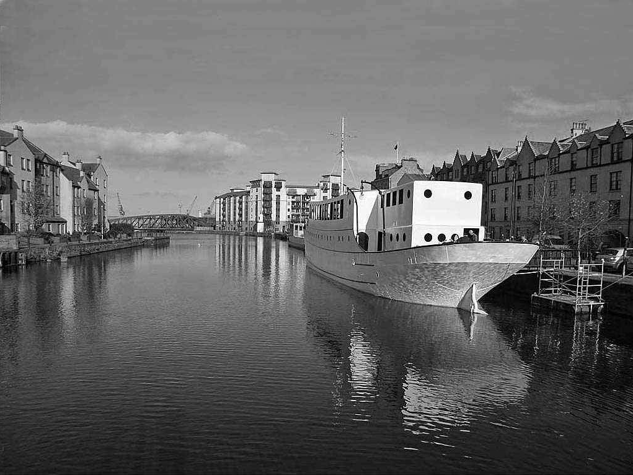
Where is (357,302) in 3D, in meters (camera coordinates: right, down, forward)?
(2.89, 4.58, 32.50)

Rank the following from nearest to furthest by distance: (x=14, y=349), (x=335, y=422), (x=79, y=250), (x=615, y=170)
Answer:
1. (x=335, y=422)
2. (x=14, y=349)
3. (x=615, y=170)
4. (x=79, y=250)

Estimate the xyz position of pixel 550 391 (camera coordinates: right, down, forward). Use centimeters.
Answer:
(833, 548, 1636)

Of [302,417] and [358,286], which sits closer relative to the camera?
[302,417]

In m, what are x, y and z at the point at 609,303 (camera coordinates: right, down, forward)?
(18.30, 4.13, 28.79)

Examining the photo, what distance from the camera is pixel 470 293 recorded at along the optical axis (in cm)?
2891

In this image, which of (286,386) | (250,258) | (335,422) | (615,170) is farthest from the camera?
(250,258)

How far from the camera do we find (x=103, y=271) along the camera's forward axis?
4721cm

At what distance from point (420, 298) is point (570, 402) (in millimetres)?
15169

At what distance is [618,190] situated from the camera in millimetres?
47394

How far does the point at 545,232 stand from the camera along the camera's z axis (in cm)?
4873

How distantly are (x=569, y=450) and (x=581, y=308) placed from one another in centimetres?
1879

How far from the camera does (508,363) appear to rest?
19.4m

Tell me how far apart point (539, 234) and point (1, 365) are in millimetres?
47250

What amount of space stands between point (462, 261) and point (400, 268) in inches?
165

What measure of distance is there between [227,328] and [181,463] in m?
13.1

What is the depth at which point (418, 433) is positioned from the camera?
515 inches

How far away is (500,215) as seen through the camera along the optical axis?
69.9 metres

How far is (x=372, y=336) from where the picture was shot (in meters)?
23.3

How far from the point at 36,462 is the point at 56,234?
2720 inches

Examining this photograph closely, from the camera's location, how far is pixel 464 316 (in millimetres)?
27958

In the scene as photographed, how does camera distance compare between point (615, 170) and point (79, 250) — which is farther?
point (79, 250)

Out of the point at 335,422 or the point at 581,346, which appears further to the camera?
the point at 581,346
